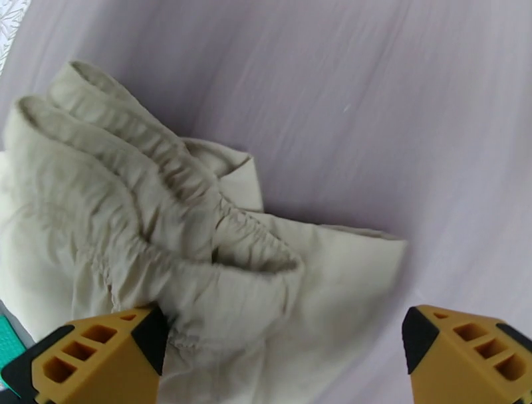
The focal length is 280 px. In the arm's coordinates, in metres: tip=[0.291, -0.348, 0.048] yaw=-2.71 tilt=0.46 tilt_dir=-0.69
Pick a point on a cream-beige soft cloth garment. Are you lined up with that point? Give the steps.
Cream-beige soft cloth garment: pixel (126, 215)
Where the gripper would land: (291, 305)
Gap right in the image ~ -0.057 m
Gap up in the image ~ 0.042 m
Image right, in the arm's axes = (cos(yaw), sin(yaw)) = (cos(-2.71), sin(-2.71)) = (-0.908, -0.418)
Image up, in the arm's axes = (-sin(yaw), cos(yaw)) = (0.418, -0.908)
Move = gap right * image right + gap up * image up = -0.057 * (-0.908, -0.418) + 0.042 * (0.418, -0.908) = (0.069, -0.014) m
Goal = tip + move = (0.291, -0.348) + (0.069, -0.014) = (0.360, -0.362) m
Distance to move = sqrt(0.069**2 + (-0.014)**2) = 0.070 m
Lined up (within 0.02 m)? 0.070 >= 0.02, so no
